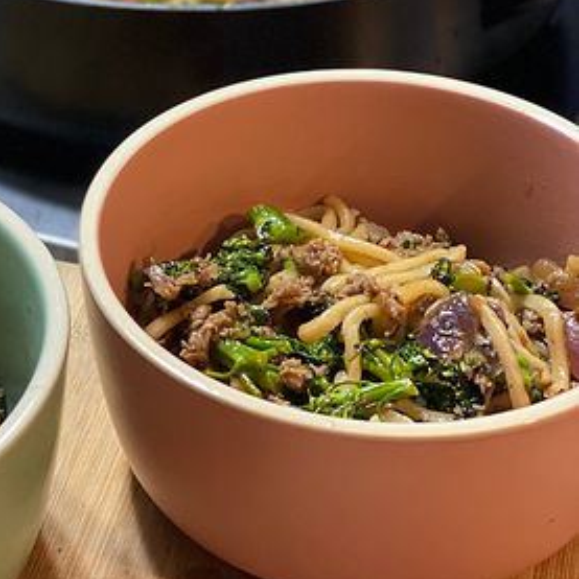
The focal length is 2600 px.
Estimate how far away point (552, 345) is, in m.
0.769
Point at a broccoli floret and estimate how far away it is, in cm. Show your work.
Location: (270, 360)
Opposite edges: (216, 362), (339, 358)
Apparent span = sqrt((339 - 216)^2 + (362 - 358)^2) = 123 px
Real span: about 3.6 cm
Depth = focal length * real span / apparent span = 2600 * 3.6 / 123 = 76.1 cm
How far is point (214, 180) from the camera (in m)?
0.818
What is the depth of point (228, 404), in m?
0.726
